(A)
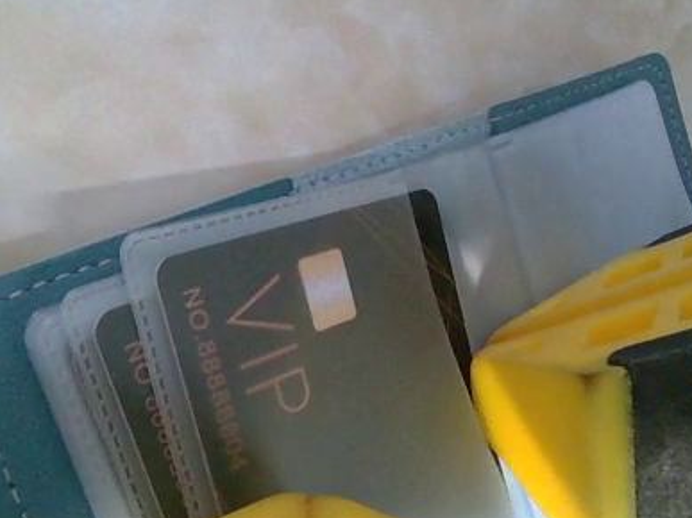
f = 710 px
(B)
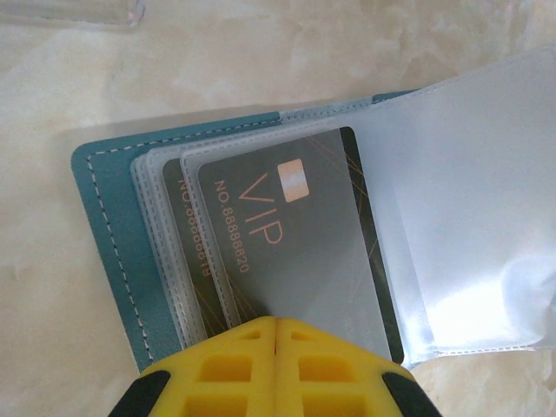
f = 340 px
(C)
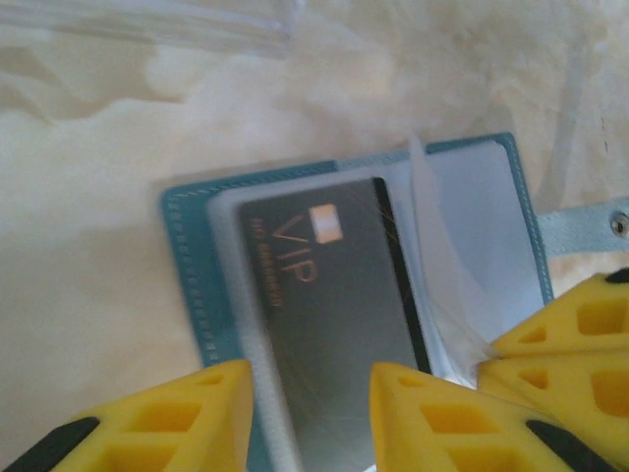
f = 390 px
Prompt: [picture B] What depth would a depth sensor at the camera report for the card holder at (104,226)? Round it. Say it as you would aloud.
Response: eight centimetres

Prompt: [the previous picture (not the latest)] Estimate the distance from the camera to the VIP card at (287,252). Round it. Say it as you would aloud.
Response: ten centimetres

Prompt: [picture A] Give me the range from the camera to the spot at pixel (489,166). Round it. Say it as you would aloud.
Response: thirteen centimetres

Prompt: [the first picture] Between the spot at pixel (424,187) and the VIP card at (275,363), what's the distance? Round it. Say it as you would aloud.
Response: four centimetres

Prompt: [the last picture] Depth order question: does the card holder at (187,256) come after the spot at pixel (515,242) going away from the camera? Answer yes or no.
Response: no

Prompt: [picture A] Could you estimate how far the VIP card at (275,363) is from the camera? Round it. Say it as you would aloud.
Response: ten centimetres

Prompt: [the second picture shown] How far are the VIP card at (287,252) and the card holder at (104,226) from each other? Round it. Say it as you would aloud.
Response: five centimetres

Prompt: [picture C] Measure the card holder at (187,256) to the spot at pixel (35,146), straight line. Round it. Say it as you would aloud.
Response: five centimetres

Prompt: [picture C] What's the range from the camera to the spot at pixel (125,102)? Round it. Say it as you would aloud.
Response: eleven centimetres

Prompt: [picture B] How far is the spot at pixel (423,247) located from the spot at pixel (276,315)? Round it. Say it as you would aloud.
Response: six centimetres

